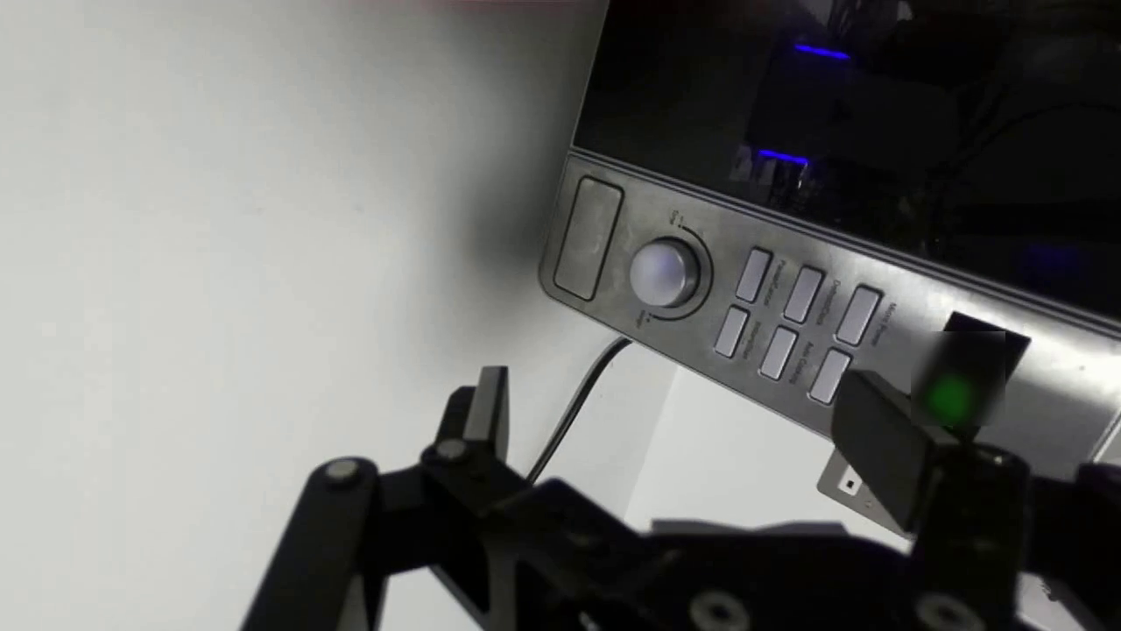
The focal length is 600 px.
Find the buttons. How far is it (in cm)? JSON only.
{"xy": [802, 294], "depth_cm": 24.3}
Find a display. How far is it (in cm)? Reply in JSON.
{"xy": [976, 359], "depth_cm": 21.2}
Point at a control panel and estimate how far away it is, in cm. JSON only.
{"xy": [788, 250], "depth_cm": 24.5}
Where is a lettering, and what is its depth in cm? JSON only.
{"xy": [884, 322], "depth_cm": 22.8}
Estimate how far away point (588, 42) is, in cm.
29.7
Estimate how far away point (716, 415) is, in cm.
60.4
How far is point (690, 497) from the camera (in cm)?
63.6
